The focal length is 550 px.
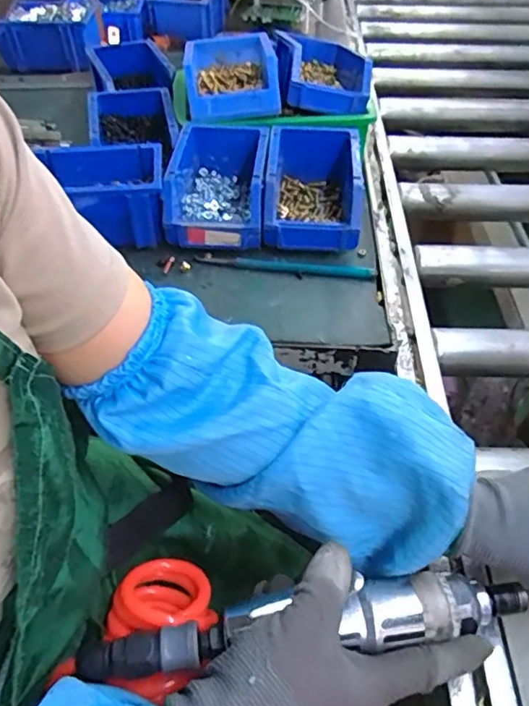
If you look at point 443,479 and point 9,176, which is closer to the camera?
point 9,176

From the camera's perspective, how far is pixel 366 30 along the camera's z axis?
1.315 meters

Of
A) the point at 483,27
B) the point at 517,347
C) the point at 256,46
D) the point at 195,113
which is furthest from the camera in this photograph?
the point at 483,27

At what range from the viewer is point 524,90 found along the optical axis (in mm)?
1082

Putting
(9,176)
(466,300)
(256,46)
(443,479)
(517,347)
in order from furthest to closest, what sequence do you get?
(466,300)
(256,46)
(517,347)
(443,479)
(9,176)

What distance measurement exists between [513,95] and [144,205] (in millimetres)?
878

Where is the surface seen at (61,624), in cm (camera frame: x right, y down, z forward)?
(-11.4, 15.2, 30.9)

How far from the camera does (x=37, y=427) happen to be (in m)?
0.243

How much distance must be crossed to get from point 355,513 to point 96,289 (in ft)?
0.626

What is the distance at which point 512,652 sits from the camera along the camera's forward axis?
330 millimetres

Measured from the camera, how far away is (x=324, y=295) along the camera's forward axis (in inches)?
21.68

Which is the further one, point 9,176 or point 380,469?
point 380,469

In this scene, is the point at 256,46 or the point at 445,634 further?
the point at 256,46

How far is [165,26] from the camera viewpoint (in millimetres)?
1086

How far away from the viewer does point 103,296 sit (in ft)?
0.924

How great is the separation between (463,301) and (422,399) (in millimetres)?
733

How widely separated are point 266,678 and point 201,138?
58.3cm

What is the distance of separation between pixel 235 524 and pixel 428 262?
0.405m

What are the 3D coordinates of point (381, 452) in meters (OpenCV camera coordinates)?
(0.067, 0.057, 0.313)

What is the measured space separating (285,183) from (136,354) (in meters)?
0.436

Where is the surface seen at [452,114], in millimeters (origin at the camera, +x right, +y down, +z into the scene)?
(329, -415, 974)

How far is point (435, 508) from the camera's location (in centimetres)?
30.1

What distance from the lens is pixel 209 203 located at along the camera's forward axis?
0.633 metres
